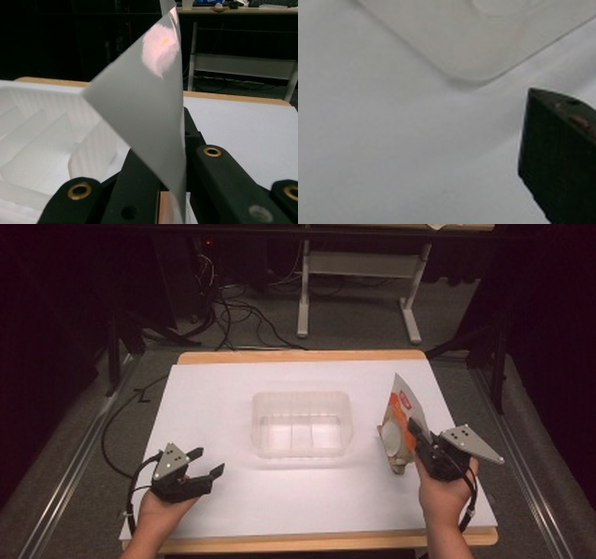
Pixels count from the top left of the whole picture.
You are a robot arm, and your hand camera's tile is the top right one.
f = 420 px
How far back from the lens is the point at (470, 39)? 20.5 cm
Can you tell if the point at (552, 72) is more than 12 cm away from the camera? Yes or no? yes
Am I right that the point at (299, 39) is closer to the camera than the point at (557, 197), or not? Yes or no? no
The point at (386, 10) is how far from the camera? 24.2 cm
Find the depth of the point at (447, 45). 21.7 cm
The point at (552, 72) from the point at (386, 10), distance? 9.9 cm
